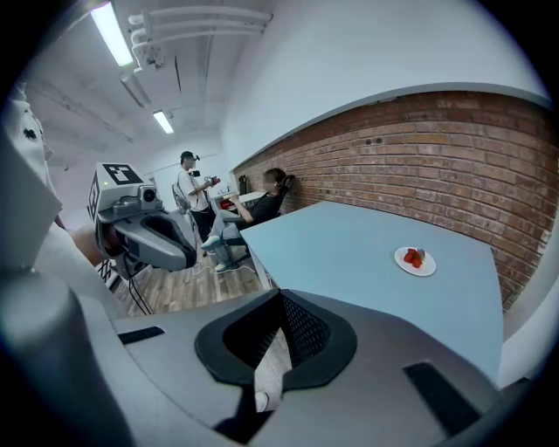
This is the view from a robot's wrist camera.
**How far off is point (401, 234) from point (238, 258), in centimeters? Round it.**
173 cm

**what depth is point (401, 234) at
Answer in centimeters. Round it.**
48 cm

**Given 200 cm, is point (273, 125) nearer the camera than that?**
yes

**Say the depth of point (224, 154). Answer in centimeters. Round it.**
368 cm

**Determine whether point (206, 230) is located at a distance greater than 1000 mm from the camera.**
yes

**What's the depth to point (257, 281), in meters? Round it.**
1.35 m

